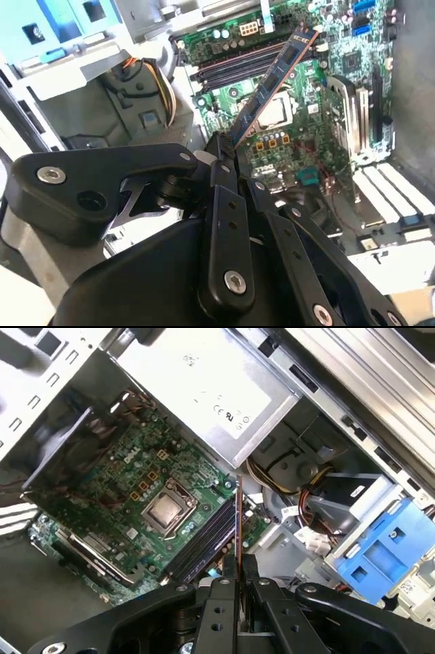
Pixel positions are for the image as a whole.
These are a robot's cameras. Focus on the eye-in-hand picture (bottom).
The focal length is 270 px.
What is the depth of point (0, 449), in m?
0.20
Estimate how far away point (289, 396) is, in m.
0.21
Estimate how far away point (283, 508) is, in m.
0.38
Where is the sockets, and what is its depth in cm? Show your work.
Pixel: (200, 542)
Opposite edges: (196, 533), (217, 552)
Size in the image = sqrt((217 - 196)**2 + (552 - 533)**2) = 28 px
Physical size ~ 3.9 cm
Depth = focal length * physical size / size in the image = 270 * 3.9 / 28 = 37.6 cm
